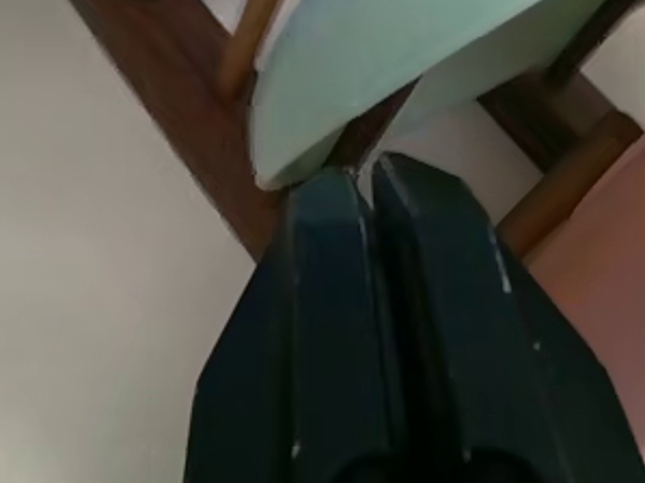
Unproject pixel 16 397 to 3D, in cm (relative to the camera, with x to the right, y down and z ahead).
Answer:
(-6.3, 3.2, 17.6)

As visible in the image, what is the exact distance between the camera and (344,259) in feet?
0.24

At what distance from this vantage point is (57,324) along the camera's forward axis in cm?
18.7

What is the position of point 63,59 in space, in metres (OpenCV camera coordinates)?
(-0.071, -0.050, 0.225)

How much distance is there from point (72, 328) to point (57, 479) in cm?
3.2

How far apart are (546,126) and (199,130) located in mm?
105

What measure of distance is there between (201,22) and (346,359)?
180 millimetres

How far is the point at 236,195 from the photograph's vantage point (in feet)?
0.68

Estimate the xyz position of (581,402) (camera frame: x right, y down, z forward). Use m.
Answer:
(0.019, 0.012, 0.065)

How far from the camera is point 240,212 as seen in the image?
206 millimetres

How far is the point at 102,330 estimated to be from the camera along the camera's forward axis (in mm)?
191

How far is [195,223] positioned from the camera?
0.704 feet

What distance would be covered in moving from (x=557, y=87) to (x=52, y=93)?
0.15 metres

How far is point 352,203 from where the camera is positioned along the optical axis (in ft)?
0.26

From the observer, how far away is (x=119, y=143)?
218 millimetres

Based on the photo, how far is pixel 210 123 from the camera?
211 millimetres
